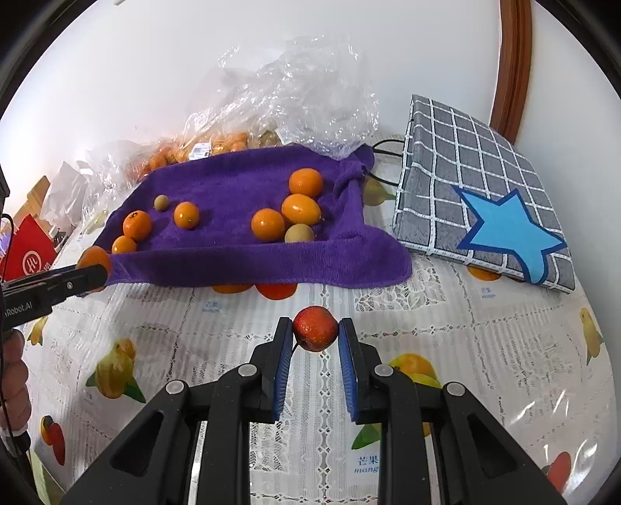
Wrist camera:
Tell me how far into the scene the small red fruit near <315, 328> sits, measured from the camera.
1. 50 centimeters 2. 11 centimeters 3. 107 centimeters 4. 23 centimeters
2. 11 centimeters
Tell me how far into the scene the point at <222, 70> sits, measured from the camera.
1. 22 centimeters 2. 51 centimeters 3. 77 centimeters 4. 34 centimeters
4. 34 centimeters
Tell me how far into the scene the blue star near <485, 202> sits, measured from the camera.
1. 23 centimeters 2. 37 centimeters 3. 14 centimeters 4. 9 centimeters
1. 23 centimeters
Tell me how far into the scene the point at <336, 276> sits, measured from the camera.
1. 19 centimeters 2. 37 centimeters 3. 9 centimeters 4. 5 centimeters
1. 19 centimeters
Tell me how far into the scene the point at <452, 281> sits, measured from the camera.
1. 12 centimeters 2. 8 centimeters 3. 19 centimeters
3. 19 centimeters
